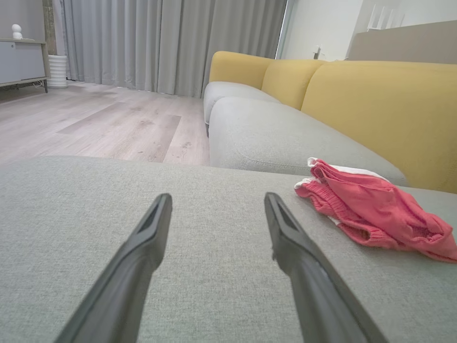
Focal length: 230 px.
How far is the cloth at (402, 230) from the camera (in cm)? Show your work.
True size ≈ 19.1 cm
Edge pixels: (312, 174), (453, 262)
Size in the image = √((453 − 312)² + (262 − 174)²) = 166 px
Distance = focal length × true size / size in the image = 230 × 19.1 / 166 = 26.5 cm
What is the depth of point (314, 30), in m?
2.186
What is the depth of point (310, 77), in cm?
157.4
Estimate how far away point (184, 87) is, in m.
3.456
